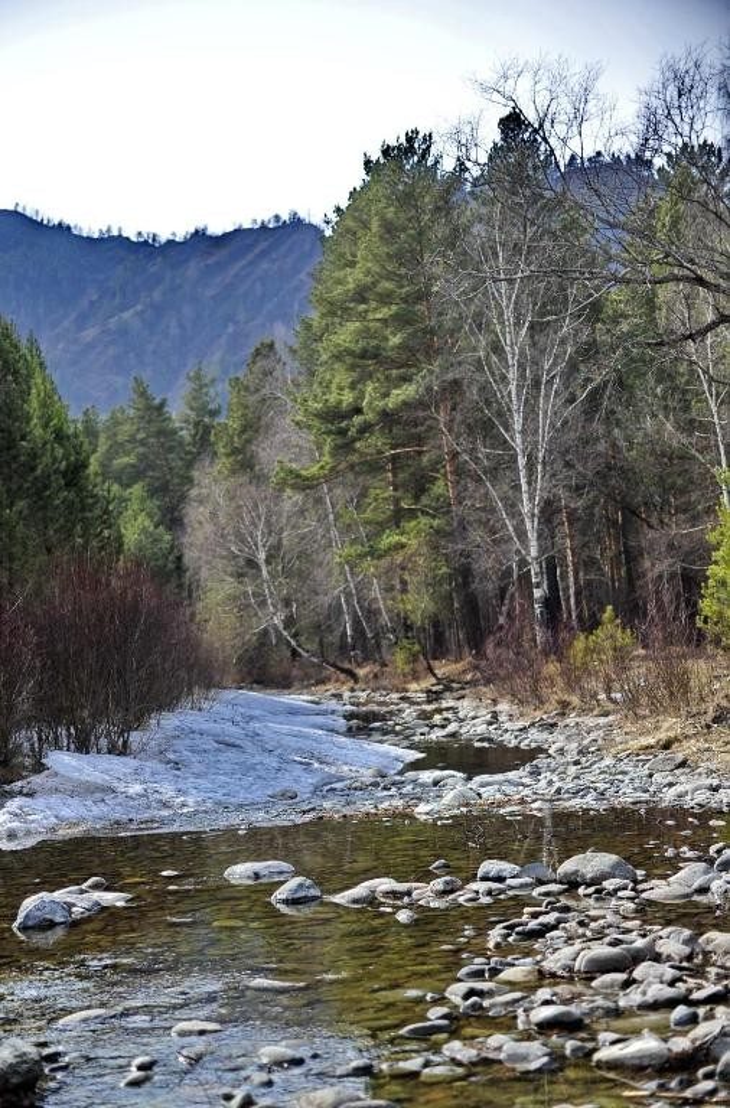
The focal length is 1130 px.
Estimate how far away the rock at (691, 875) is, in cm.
640.2
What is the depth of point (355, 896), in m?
6.633
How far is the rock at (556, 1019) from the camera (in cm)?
421.9
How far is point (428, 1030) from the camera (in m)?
4.305
